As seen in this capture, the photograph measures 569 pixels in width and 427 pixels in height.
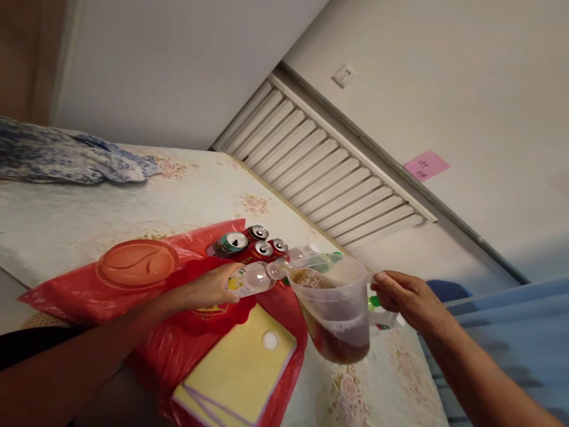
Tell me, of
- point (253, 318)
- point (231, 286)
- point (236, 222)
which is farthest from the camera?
point (236, 222)

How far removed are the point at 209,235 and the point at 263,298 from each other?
265 millimetres

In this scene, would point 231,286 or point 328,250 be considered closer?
point 231,286

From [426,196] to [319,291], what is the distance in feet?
3.027

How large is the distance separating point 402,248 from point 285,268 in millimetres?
1000

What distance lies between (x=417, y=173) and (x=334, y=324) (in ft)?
3.167

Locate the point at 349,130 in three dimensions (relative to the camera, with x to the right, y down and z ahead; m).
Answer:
(0.309, -0.519, 0.895)

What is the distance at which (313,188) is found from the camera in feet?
3.497

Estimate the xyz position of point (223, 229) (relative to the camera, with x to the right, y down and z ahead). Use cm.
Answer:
(-18.1, 6.6, 57.1)

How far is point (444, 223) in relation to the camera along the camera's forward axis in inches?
36.93

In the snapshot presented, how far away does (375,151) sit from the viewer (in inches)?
34.49

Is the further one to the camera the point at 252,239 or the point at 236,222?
the point at 236,222

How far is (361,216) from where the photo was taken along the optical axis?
1044 mm

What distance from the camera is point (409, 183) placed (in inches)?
35.02

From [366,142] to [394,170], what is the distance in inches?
8.57

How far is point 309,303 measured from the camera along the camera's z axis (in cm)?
29.3

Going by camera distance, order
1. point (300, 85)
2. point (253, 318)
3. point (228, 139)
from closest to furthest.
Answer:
1. point (253, 318)
2. point (300, 85)
3. point (228, 139)

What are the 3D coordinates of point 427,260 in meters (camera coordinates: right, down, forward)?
(0.810, 0.358, 1.048)

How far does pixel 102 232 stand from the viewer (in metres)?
0.377

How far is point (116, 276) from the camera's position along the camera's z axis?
1.114ft

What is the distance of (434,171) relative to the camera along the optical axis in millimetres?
883

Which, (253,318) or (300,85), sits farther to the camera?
(300,85)

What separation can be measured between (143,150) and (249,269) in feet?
2.030
